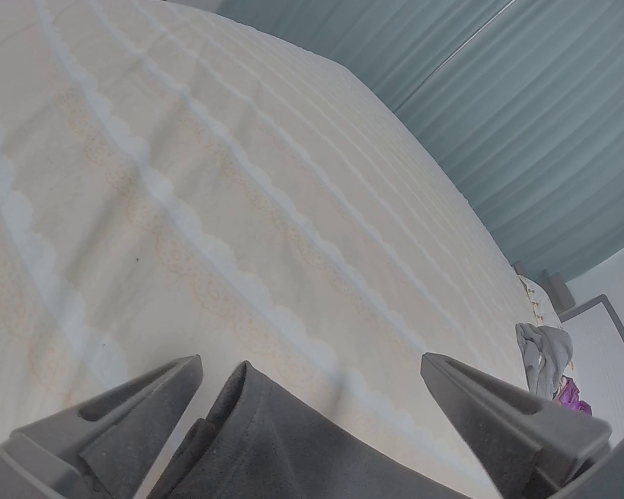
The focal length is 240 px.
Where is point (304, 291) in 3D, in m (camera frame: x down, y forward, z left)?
(0.027, 0.155, 0.005)

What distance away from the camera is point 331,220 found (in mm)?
214

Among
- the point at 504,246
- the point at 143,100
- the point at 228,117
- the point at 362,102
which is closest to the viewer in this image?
the point at 143,100

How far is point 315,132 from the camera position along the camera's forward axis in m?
0.29

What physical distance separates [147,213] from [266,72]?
0.33 meters

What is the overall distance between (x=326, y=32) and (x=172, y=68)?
5.113 feet

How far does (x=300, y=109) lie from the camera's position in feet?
1.02

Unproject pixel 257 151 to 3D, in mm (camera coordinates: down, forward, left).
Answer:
(-85, 199, 48)

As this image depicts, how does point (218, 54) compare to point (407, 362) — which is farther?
point (218, 54)

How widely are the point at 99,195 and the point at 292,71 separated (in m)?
0.45

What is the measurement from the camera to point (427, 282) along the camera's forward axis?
273mm

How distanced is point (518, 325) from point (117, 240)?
0.78 metres

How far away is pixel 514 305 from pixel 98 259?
37.11 inches

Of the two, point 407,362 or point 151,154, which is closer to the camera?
point 151,154

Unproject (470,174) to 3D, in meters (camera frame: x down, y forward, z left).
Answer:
(-0.450, 1.259, -0.955)

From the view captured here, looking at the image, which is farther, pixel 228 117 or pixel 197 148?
pixel 228 117

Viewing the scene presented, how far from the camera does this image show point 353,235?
0.22 m

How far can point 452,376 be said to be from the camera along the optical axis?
0.234 ft

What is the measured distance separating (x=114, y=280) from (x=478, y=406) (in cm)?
14.4

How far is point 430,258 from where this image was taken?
31.8 cm

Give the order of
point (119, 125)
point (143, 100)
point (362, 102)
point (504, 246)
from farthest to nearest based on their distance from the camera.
point (504, 246) → point (362, 102) → point (143, 100) → point (119, 125)

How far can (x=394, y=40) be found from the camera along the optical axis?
1062mm

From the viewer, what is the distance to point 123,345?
81 millimetres
